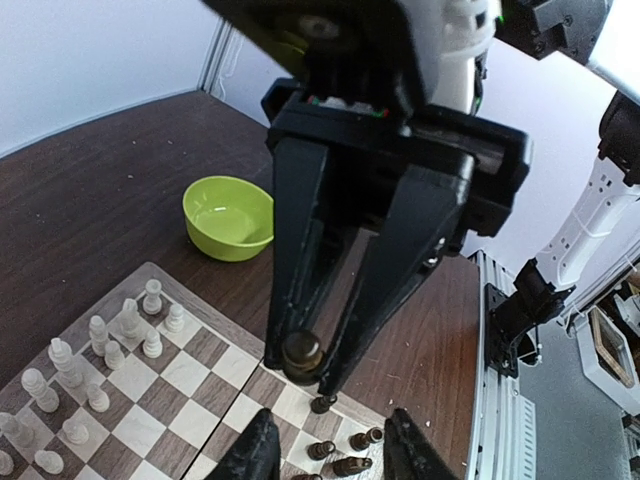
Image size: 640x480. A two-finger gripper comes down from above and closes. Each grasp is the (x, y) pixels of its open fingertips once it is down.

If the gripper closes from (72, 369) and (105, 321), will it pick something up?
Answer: No

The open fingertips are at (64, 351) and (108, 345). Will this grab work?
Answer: No

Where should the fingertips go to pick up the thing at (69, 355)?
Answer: [[44, 378], [89, 354]]

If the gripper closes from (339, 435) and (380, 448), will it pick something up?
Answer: Yes

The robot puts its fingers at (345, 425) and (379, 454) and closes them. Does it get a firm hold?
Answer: Yes

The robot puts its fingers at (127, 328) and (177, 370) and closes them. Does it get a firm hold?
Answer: No

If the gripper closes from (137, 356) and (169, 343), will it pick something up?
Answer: Yes

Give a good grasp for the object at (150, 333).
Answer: [[140, 339], [164, 357]]

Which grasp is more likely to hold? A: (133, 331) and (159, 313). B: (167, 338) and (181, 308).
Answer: B

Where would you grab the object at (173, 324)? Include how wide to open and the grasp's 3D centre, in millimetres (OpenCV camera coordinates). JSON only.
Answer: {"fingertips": [[163, 336], [186, 309]], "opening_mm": 34, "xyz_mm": [-129, 61, 257]}

